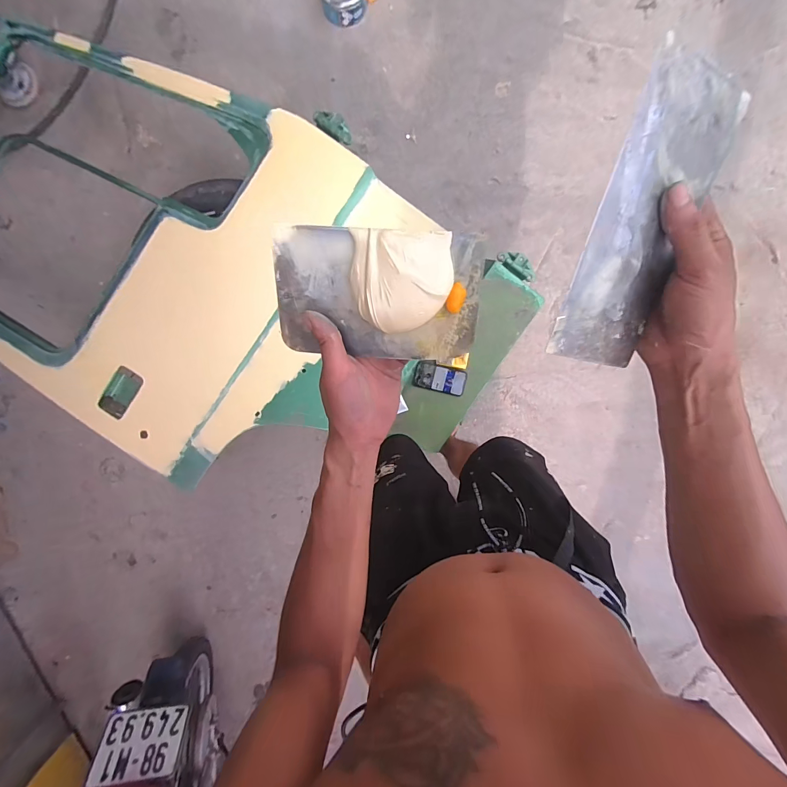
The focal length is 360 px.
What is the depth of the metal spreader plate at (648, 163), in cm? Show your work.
Edge pixels: (709, 58), (588, 362)
Physical size across the view ≈ 23.7 cm
Size in the image = √((709 - 588)² + (362 - 58)²) = 327 px
Depth = focal length × physical size / size in the image = 360 × 23.7 / 327 = 26.1 cm
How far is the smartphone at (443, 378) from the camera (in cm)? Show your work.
Edge pixels: (413, 372), (466, 384)
Physical size across the view ≈ 15.3 cm
Size in the image = √((466 - 413)² + (384 - 372)²) = 54 px
Depth = focal length × physical size / size in the image = 360 × 15.3 / 54 = 102.0 cm
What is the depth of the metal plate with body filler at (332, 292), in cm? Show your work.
Edge pixels: (275, 284), (478, 299)
Physical size across the view ≈ 16.8 cm
Size in the image = √((478 - 275)² + (299 - 284)²) = 204 px
Depth = focal length × physical size / size in the image = 360 × 16.8 / 204 = 29.6 cm
